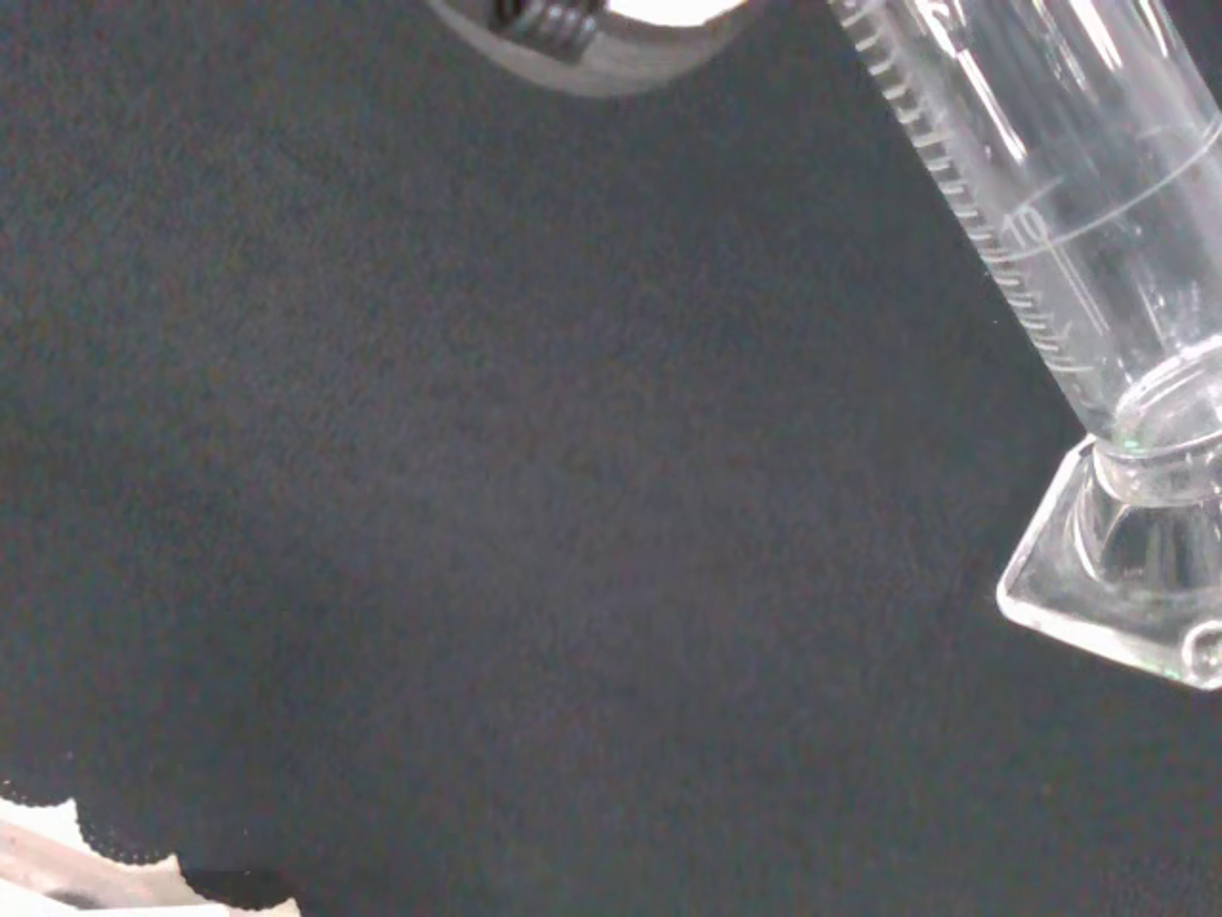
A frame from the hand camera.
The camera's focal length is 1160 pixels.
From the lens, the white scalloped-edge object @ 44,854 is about 332 mm away.
